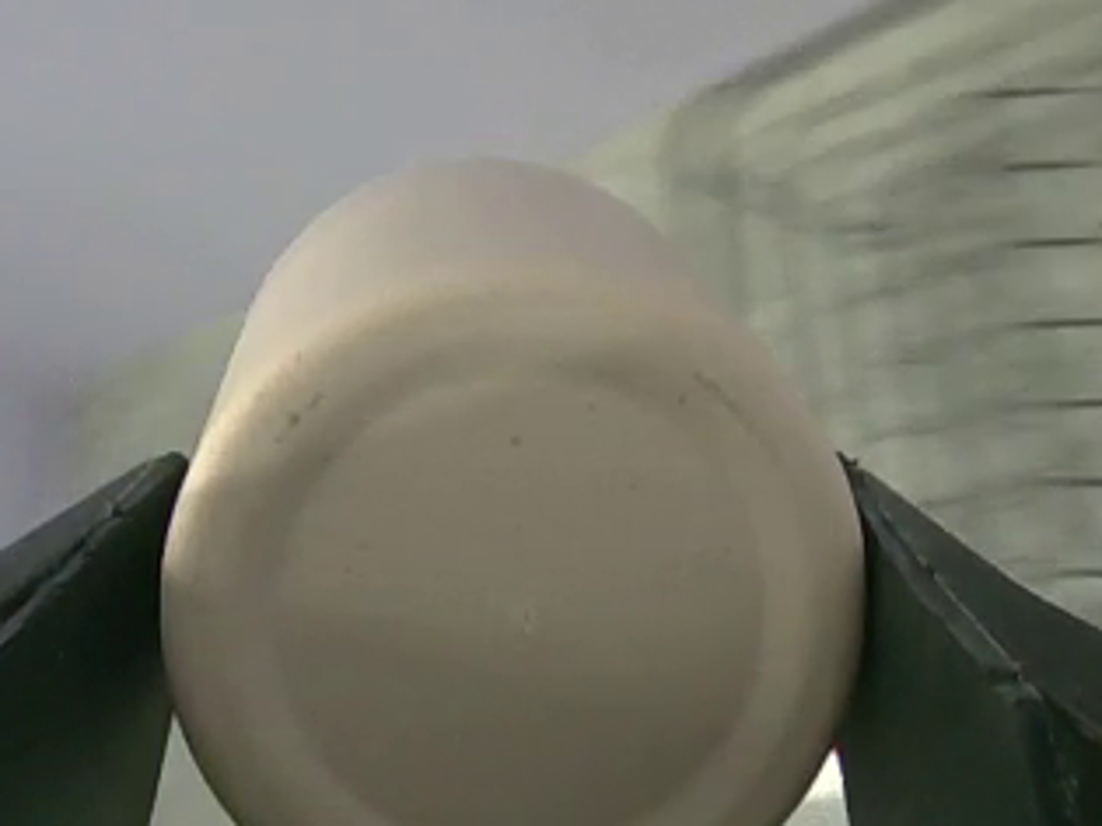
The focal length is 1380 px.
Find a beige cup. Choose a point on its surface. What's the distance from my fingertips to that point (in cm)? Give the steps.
Where the fingertips would meet: at (502, 500), depth ≈ 14.9 cm
Beige cup: at (512, 579), depth ≈ 11.4 cm
Forward = object depth - fingertip depth = 11.4 - 14.9 = -3.5 cm
Right of the fingertips ≈ 0.2 cm
Down from the fingertips ≈ 0.2 cm
Distance = √(forward² + right² + down²) = √((-3.5)² + 0.2² + 0.2²) = 3.5 cm
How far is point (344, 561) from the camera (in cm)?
11.3
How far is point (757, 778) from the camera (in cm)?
11.8
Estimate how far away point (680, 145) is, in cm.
69.6
